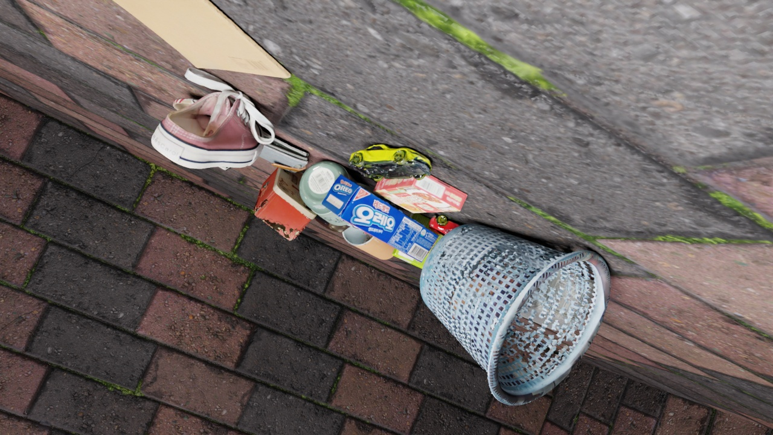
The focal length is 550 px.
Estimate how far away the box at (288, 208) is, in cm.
96.9
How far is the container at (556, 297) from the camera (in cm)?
91.2
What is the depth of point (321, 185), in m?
0.837
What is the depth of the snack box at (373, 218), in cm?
85.3
